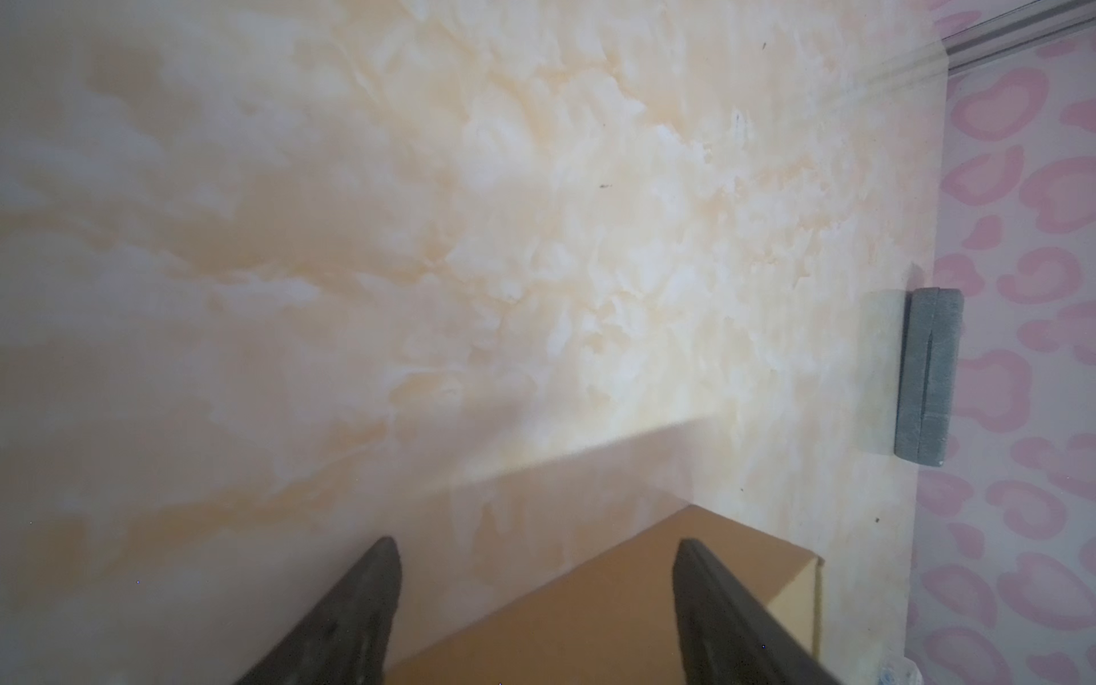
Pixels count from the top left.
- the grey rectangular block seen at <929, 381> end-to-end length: 16.2 centimetres
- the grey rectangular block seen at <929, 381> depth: 36.8 centimetres
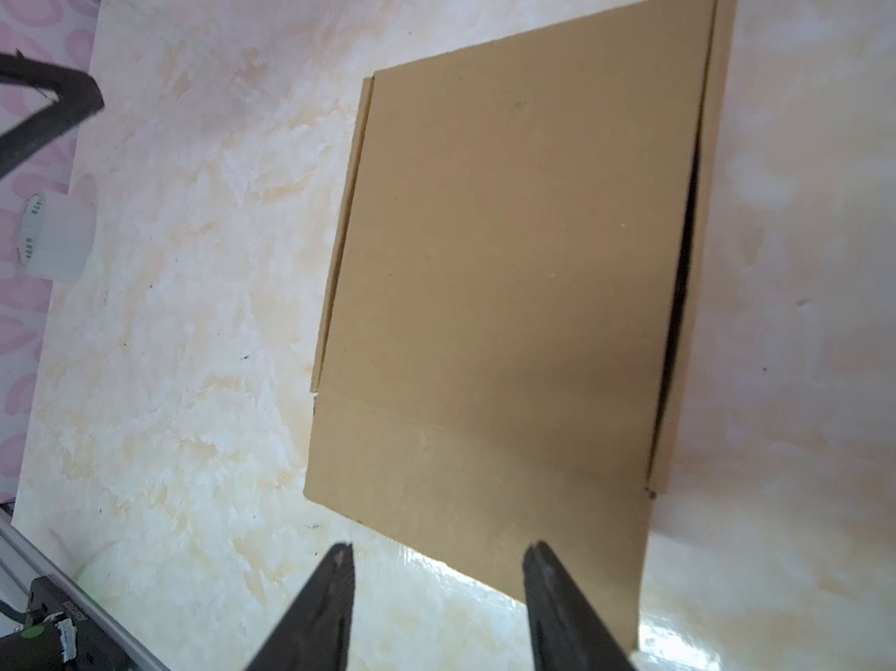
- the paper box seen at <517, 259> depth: 14.9 centimetres
